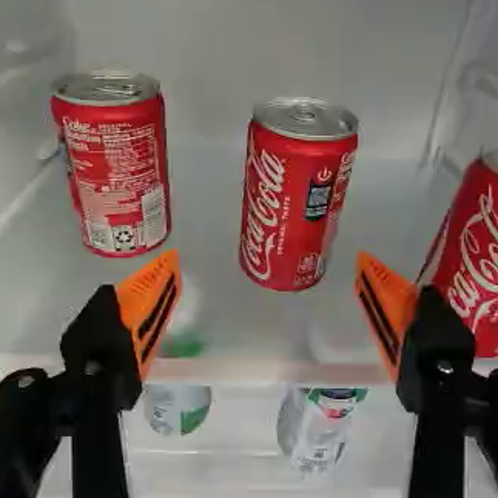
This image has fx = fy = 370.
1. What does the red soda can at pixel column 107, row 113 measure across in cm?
about 5.1 centimetres
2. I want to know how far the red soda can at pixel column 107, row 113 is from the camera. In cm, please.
about 18.1 centimetres
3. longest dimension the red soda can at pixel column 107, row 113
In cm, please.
about 11.0 centimetres
